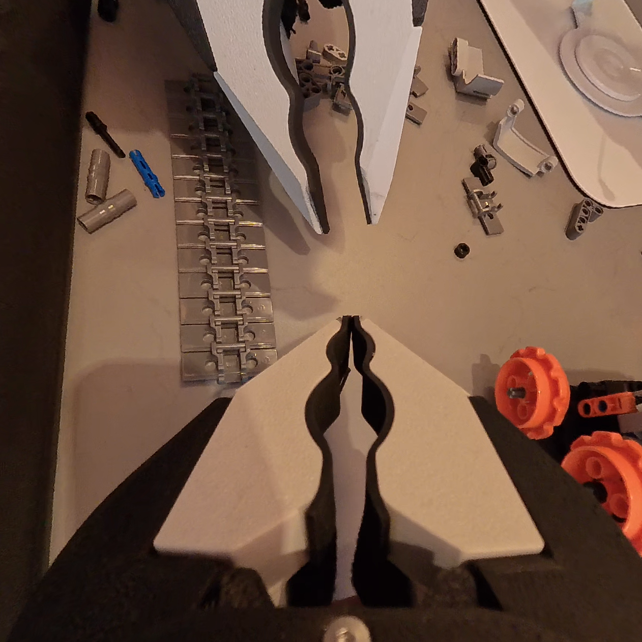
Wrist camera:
farther item, the point at column 165, row 12 vs the point at column 159, row 363: the point at column 165, row 12
depth reading for the point at column 559, row 271: 23.6 centimetres
viewer distance to the point at column 524, row 135: 27.7 centimetres
straight-line distance the point at column 524, row 135 to the point at column 165, row 12: 22.4 centimetres
more distant of the point at column 455, row 266 / the point at column 153, row 484: the point at column 455, row 266
